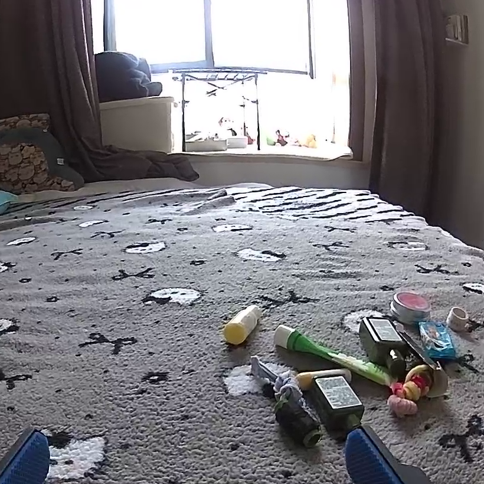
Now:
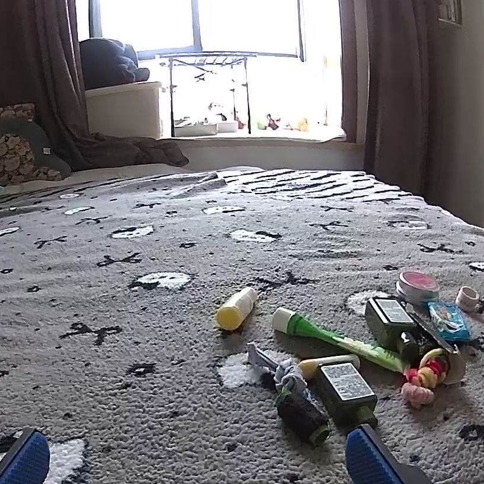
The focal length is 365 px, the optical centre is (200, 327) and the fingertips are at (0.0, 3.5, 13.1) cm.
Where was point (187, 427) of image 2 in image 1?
[196, 428]
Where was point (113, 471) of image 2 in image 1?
[131, 465]
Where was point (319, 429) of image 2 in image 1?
[311, 433]
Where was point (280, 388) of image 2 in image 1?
[278, 397]
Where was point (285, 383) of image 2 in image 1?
[283, 392]
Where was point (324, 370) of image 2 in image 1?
[318, 382]
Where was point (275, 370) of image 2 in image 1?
[275, 381]
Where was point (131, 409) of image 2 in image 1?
[146, 412]
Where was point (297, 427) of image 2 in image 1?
[293, 431]
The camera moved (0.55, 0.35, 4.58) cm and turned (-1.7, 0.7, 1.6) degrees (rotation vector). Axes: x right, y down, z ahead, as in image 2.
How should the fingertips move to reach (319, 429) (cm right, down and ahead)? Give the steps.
Match in image 1: (311, 433)
Lens distortion: large, but it mostly cancels out here
Corrected for the turn = (311, 433) rotated by (1.7, -0.7, -1.6) degrees = (308, 418)
Shift in x = 308 − 319 = -11 px
Pixels from centre = 308 − 200 = 108 px
Depth = (focal length × move right − pixels from centre × move ahead) / shift = (365 × 0.55 − 108 × 4.58) / (-11) = (200.75 − 494.64) / (-11) = -293.89 / (-11) = 26.7 cm
Right of the camera ≈ 9.3 cm
Down from the camera ≈ 8.0 cm
Offset = (right, down, depth) − fingertips = (9.3, 8.0, 26.7) − (0.0, 3.5, 13.1) = (9.3, 4.5, 13.6) cm
Would closing now pinch that exact spot? no
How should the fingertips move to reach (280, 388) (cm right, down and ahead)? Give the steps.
Match in image 1: (278, 397)
Lens distortion: small
Corrected for the turn = (278, 397) rotated by (1.7, -0.7, -1.6) degrees = (275, 384)
Shift in x = 275 − 280 = -5 px, too small to triangulate
Estimated depth ≈ 33.2 cm
Right of the camera ≈ 7.5 cm
Down from the camera ≈ 5.7 cm
Offset = (right, down, depth) − fingertips = (7.5, 5.7, 33.2) − (0.0, 3.5, 13.1) = (7.5, 2.2, 20.1) cm
Would closing now pinch that exact spot? no
